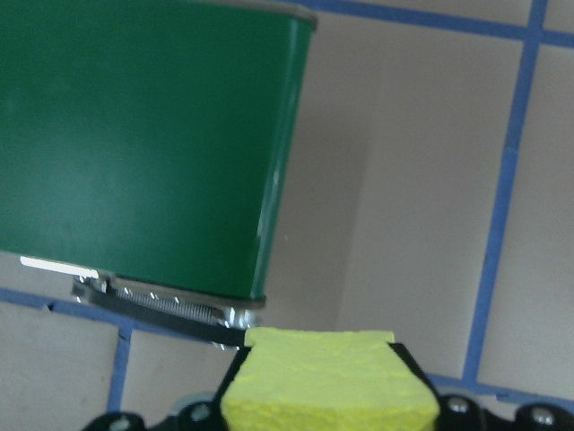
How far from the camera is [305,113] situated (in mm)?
285

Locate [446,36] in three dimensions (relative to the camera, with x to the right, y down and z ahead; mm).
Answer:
(104, -119, 276)

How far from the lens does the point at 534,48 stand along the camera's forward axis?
27.3 cm

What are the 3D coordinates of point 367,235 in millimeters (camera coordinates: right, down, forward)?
(53, 14, 285)

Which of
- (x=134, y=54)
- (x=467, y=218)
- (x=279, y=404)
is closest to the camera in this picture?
(x=279, y=404)

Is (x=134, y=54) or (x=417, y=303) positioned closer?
(x=134, y=54)

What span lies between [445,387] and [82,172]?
0.881ft

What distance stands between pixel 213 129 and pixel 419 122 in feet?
0.460

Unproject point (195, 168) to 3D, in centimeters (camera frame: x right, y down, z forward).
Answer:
(-5.2, -2.5, 22.7)

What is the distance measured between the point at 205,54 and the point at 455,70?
165 millimetres

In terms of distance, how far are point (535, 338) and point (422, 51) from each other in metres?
0.208

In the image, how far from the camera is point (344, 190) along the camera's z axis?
285mm

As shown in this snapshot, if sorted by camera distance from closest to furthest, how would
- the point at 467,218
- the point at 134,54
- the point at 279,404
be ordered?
the point at 279,404
the point at 134,54
the point at 467,218

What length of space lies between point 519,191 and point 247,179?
0.184 m

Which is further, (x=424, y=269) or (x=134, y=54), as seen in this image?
(x=424, y=269)

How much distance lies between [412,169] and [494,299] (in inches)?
4.11

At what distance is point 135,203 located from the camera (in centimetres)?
23.0

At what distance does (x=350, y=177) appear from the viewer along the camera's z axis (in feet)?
0.932

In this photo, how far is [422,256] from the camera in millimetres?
283

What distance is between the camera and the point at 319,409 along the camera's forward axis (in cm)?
10.3

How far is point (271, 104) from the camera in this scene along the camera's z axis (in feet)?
0.735

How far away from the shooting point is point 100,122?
229mm

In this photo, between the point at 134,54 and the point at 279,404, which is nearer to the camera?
the point at 279,404
